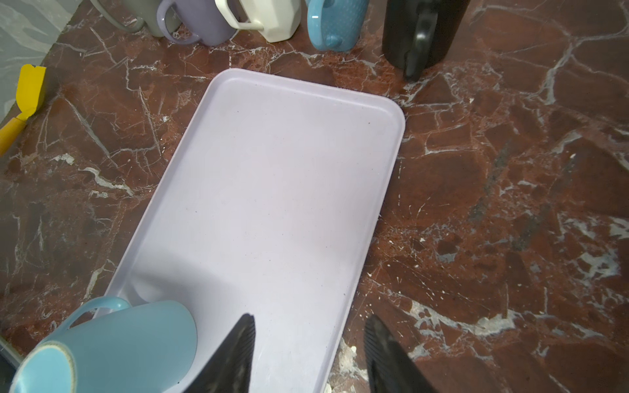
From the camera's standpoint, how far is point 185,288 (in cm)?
25.9

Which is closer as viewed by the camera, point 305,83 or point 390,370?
point 390,370

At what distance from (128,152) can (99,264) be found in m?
0.153

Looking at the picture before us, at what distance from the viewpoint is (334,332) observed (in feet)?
0.697

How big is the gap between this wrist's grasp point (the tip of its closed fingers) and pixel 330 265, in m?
0.139

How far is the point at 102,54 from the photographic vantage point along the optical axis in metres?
0.413

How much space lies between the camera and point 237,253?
256 millimetres

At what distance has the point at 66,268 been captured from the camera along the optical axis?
306 mm

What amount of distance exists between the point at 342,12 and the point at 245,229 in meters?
0.251

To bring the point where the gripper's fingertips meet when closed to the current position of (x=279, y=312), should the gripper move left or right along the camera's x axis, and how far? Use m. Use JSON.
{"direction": "left", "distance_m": 0.026}

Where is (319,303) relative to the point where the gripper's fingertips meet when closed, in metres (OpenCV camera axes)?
(0.015, 0.049, 0.129)

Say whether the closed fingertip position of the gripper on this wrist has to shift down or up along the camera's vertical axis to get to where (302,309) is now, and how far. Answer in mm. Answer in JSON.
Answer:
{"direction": "down", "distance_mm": 56}

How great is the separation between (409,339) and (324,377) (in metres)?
0.084

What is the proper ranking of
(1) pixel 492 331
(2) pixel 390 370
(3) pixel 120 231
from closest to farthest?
(2) pixel 390 370
(1) pixel 492 331
(3) pixel 120 231

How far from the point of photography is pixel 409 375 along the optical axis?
61mm

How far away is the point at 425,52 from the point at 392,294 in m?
0.215

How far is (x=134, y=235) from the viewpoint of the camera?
277 millimetres

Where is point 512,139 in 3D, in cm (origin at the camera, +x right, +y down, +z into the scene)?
(21.3, -5.7, 22.7)

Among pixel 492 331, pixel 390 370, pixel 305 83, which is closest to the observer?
pixel 390 370

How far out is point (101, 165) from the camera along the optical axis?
341 millimetres

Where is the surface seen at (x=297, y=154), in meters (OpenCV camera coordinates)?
(-0.011, -0.050, 0.271)

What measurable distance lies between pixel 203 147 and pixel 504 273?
0.362 m

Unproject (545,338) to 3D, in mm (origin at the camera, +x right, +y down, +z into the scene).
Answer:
(200, 109, 184)

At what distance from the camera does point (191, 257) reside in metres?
0.267

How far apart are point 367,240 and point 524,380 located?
0.159 metres

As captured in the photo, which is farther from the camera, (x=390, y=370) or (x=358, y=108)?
(x=358, y=108)
